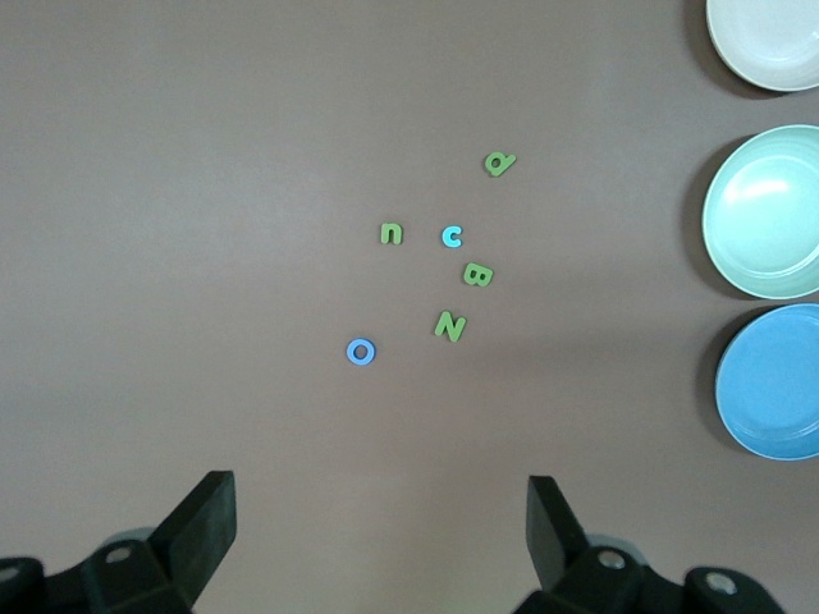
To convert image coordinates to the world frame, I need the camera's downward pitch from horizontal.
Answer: 82°
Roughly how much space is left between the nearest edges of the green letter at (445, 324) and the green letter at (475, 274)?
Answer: 4.0 cm
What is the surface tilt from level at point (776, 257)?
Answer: 1°
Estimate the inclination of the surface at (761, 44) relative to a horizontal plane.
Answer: 3°
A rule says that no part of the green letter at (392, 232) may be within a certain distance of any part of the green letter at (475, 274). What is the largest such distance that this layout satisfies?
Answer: 8.3 cm
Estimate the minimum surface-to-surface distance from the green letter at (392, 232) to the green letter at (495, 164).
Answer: 12.0 cm
